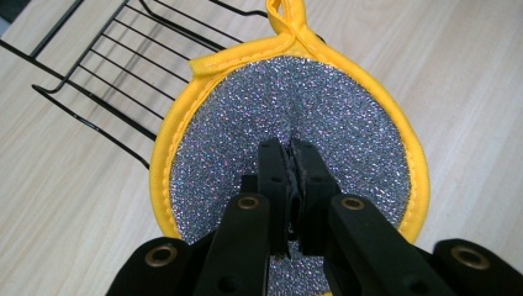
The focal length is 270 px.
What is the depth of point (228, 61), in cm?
11.3
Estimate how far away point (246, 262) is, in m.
0.053
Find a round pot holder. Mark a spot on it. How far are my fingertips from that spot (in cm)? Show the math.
Where the fingertips would meet: at (284, 165), depth ≈ 11.4 cm
Round pot holder: at (278, 89), depth ≈ 11.3 cm
Ahead = object depth - fingertip depth = 11.3 - 11.4 = -0.1 cm
Right of the fingertips ≈ -0.3 cm
Down from the fingertips ≈ -3.2 cm
Total distance = √(ahead² + right² + down²) = √((-0.1)² + (-0.3)² + (-3.2)²) = 3.2 cm
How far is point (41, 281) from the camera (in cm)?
23.0
